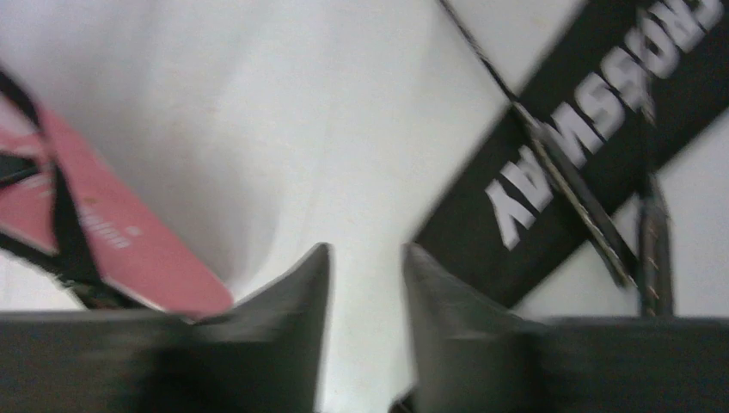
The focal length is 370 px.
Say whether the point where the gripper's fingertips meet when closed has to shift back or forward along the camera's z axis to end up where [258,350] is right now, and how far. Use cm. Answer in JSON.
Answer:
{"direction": "back", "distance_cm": 9.2}

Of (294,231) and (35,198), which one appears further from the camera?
(294,231)

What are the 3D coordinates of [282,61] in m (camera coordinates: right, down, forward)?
(-0.088, -0.149, 0.379)

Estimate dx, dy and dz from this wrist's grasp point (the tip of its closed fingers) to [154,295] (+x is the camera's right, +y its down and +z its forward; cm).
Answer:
(-15.7, 4.8, 12.3)

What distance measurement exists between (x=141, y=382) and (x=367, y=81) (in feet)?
1.227

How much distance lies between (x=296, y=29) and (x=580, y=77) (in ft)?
0.991

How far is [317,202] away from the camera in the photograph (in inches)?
14.09

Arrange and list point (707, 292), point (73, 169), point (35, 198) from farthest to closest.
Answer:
point (707, 292) → point (73, 169) → point (35, 198)

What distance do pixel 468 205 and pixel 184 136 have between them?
0.286 m

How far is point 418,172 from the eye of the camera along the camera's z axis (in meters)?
0.366

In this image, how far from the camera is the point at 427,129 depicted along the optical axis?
373mm

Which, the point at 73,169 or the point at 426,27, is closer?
the point at 73,169

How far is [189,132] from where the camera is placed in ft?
1.195

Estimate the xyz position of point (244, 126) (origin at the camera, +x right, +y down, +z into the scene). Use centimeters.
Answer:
(-12.2, -8.0, 36.7)

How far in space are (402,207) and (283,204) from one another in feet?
0.378

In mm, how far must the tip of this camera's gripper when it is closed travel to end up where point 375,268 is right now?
205

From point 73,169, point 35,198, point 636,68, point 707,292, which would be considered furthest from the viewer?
point 636,68

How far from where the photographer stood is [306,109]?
372mm

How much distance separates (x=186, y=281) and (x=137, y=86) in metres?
0.213

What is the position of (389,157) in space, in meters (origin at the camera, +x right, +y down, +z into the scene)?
(0.022, -0.050, 0.367)

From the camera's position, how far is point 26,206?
25.0 cm

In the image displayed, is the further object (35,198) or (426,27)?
(426,27)

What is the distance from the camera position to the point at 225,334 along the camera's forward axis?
6.5cm

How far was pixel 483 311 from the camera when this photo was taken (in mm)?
80

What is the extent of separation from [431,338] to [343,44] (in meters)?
0.361

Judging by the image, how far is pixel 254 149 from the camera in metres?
0.364

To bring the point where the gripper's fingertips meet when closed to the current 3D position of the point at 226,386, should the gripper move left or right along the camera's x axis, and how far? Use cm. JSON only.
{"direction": "left", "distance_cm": 2.0}
